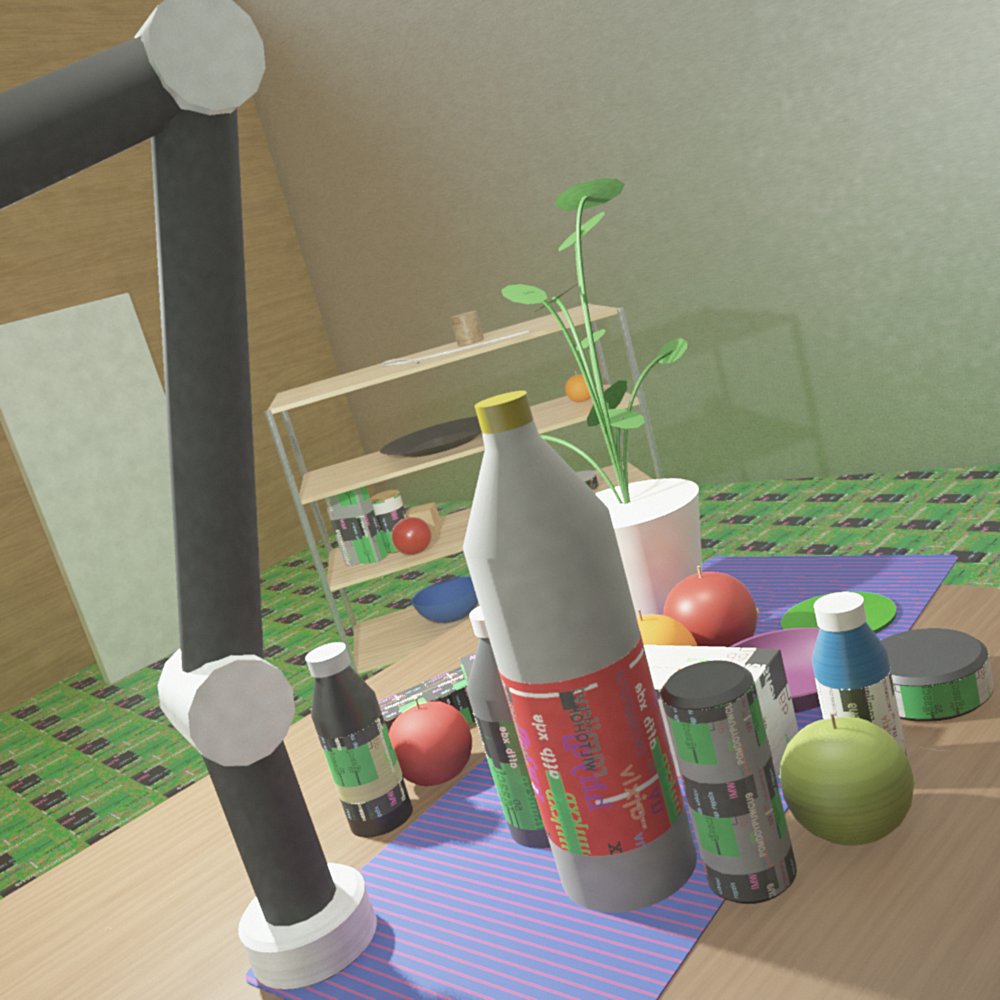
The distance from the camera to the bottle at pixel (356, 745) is 76 centimeters.
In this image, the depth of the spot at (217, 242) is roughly 57 centimeters.
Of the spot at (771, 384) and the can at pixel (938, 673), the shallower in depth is the can at pixel (938, 673).
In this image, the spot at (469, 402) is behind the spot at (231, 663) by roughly 399 centimeters.
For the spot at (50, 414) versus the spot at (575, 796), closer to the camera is the spot at (575, 796).
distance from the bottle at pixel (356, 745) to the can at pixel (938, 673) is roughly 42 centimeters
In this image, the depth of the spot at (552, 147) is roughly 388 centimeters.
